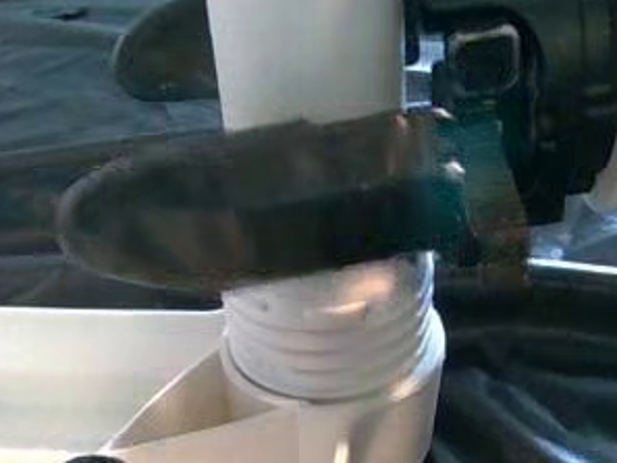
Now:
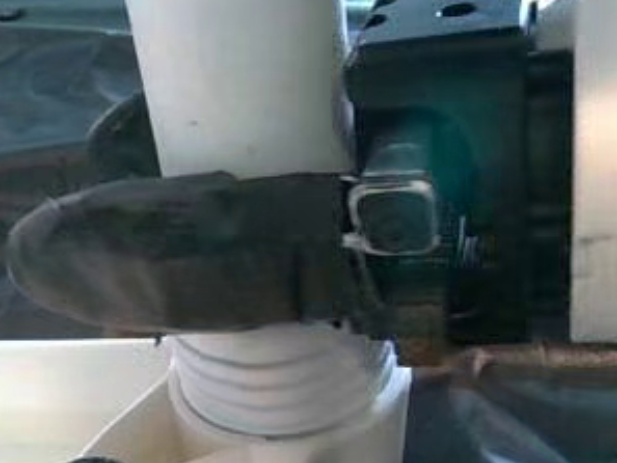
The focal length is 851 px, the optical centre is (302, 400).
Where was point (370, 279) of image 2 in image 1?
moved
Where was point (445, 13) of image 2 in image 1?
moved
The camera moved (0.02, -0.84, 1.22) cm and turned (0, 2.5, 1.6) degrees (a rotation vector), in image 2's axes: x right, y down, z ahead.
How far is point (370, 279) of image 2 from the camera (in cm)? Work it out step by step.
In image 1: it moved, so can't triangulate
Depth by eye ~ 13.3 cm
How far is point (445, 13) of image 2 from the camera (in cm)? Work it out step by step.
In image 1: it moved, so can't triangulate
Depth by eye ~ 12.7 cm
